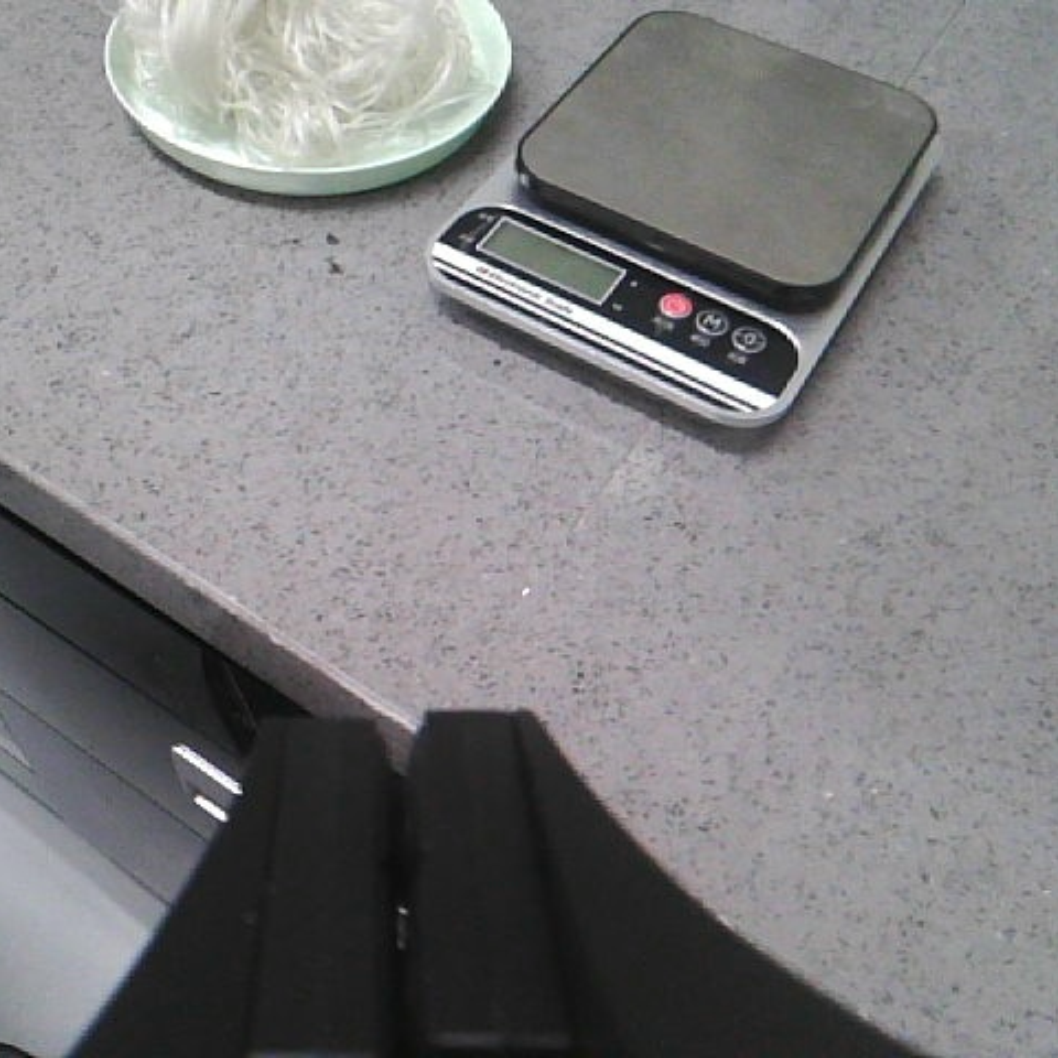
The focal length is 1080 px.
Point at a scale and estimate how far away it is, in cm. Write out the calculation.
Pixel: (702, 208)
Edges: (539, 122), (860, 288)
Span in pixels = √((860 − 539)² + (288 − 122)²) = 361 px
Real span ≈ 14.1 cm
Depth = focal length × real span ÷ span in pixels = 1080 × 14.1 ÷ 361 = 42.2 cm
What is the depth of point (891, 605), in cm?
35.7
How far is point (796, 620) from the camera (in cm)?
35.2
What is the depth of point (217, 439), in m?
0.390
